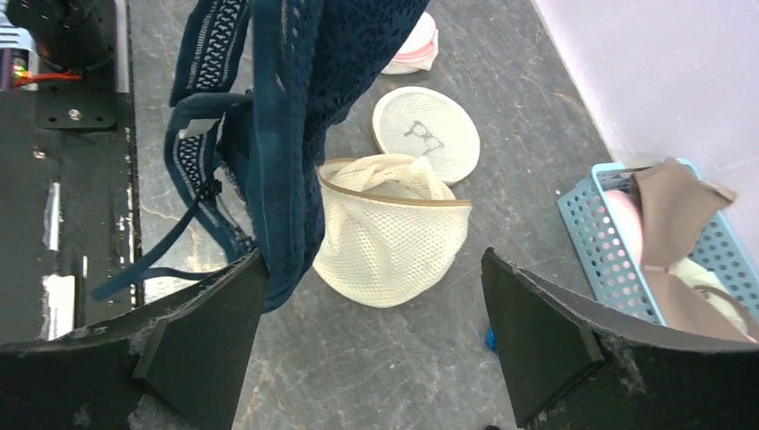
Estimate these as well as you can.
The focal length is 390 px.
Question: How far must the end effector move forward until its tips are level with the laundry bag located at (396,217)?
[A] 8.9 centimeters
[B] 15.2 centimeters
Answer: B

